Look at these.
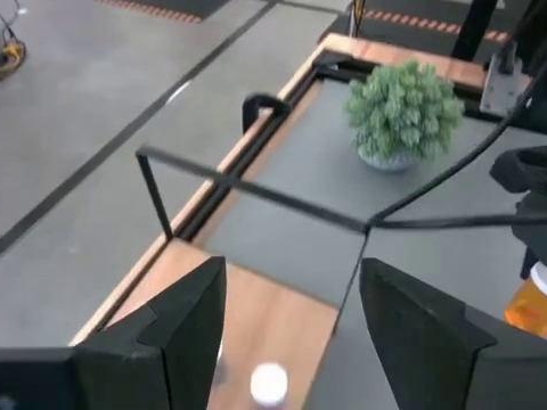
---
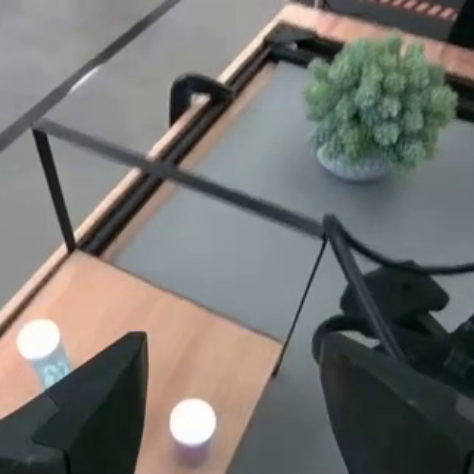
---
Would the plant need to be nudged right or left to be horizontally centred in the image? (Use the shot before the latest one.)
left
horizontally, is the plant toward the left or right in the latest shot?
right
